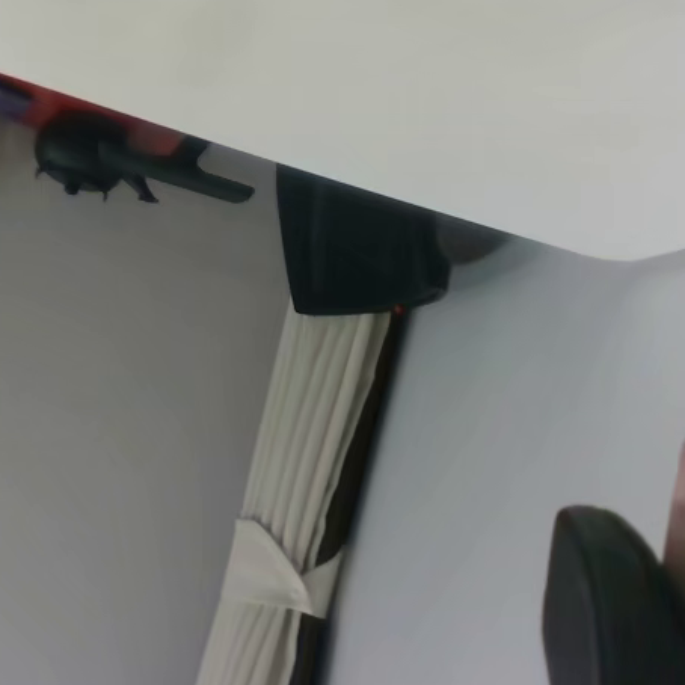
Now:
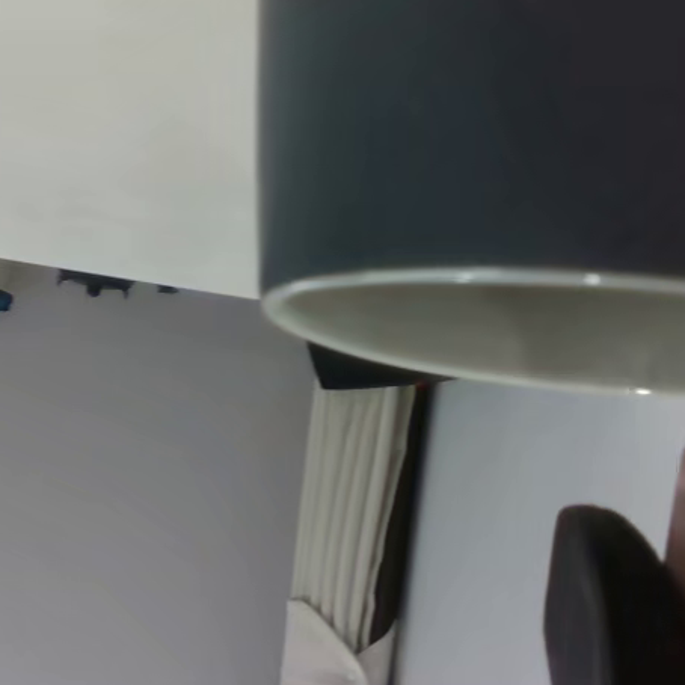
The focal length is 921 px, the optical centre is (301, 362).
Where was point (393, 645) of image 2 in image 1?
[338, 568]
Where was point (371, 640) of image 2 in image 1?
[318, 562]
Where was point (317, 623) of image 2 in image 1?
[265, 542]
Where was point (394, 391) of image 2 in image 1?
[369, 319]
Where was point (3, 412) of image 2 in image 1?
out of view
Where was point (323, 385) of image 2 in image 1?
[297, 309]
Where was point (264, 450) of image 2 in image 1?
[227, 374]
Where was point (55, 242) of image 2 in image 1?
[78, 46]
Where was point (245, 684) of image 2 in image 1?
[182, 603]
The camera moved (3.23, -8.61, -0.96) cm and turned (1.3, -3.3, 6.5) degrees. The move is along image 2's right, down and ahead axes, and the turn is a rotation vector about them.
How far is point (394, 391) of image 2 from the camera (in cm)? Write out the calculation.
Same point in image 1: (369, 319)
Lens distortion: small
With the camera's turn undone = (369, 319) rotated by (-1.3, 3.3, -6.5) degrees = (418, 329)
Parallax in y = 329 - 391 = -62 px
Pixels from centre = 329 - 362 = -33 px
Depth = (focal length * move down - pixels from centre * move ahead) / parallax = (921 * (-8.61) - (-33) * (-0.96)) / (-62) = (-7929.81 - 31.68) / (-62) = -7961.49 / (-62) = 128.4 cm
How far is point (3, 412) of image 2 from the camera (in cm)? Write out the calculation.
Same point in image 1: out of view, so can't triangulate
Depth by eye ~ 148.9 cm
